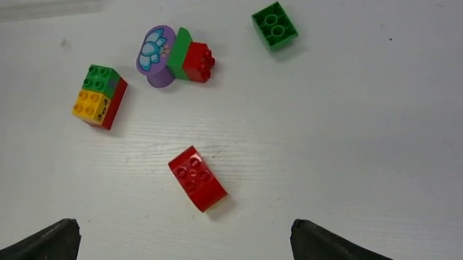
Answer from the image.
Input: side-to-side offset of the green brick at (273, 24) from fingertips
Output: right: 3.7 in
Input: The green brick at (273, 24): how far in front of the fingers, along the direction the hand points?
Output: 11.1 in
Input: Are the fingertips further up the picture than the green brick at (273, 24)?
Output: no
